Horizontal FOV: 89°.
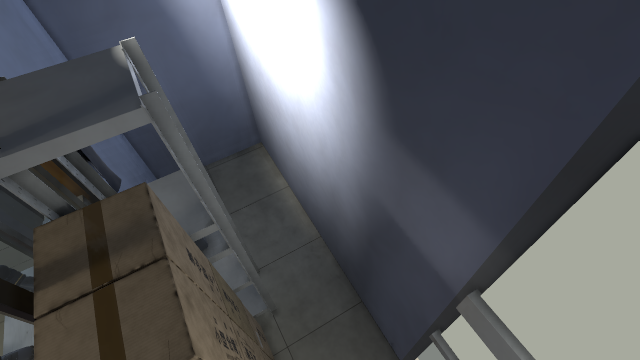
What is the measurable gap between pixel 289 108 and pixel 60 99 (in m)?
1.160

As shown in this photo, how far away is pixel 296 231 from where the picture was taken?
2.712 m

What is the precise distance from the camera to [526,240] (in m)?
0.686

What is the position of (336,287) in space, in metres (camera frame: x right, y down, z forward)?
(0.122, 0.793, 2.410)

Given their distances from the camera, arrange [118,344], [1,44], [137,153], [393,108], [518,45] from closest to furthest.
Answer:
1. [518,45]
2. [118,344]
3. [393,108]
4. [1,44]
5. [137,153]

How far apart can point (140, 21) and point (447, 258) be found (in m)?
2.280

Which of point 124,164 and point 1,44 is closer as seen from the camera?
point 1,44

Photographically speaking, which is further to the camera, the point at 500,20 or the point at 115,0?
the point at 115,0

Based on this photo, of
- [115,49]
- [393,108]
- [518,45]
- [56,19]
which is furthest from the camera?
[56,19]

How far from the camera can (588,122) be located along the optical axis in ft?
1.568

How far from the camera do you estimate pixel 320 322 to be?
2269 mm

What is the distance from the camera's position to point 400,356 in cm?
205.0

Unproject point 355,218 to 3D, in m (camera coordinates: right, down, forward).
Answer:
(0.180, 0.196, 1.661)

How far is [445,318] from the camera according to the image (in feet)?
3.974

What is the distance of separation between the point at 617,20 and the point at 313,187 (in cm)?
184.9

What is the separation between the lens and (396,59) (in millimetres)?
813

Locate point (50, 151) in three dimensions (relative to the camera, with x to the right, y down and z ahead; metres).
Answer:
(-0.639, -0.068, 0.775)

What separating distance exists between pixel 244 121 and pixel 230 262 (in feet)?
5.323

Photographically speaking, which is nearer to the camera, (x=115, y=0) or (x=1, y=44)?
(x=1, y=44)

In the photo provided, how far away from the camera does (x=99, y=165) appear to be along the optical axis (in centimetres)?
130.4

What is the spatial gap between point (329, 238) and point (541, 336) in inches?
68.04

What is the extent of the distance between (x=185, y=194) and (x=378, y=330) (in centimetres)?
160.2

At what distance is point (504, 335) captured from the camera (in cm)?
85.3
